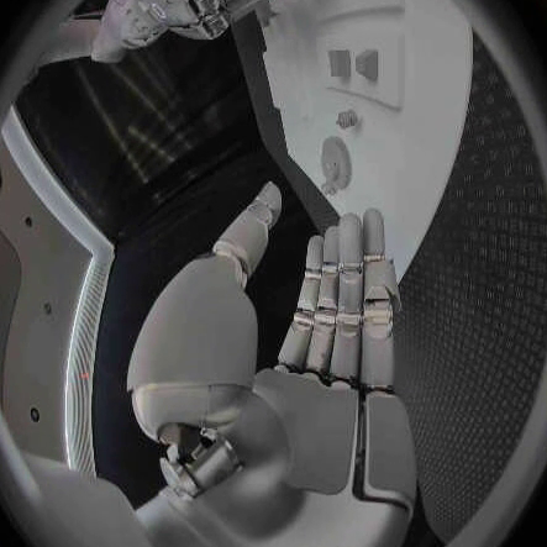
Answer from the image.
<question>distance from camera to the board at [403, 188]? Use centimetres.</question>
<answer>11.9 cm, roughly.</answer>
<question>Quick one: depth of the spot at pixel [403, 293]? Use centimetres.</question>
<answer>About 17.5 cm.</answer>
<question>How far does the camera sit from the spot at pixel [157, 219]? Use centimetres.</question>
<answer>Estimated at 120.3 cm.</answer>
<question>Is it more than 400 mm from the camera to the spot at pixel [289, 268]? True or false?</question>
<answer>True.</answer>
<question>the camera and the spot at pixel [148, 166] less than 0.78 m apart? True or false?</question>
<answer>False.</answer>
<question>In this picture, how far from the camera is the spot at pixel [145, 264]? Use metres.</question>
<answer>1.057 m.</answer>
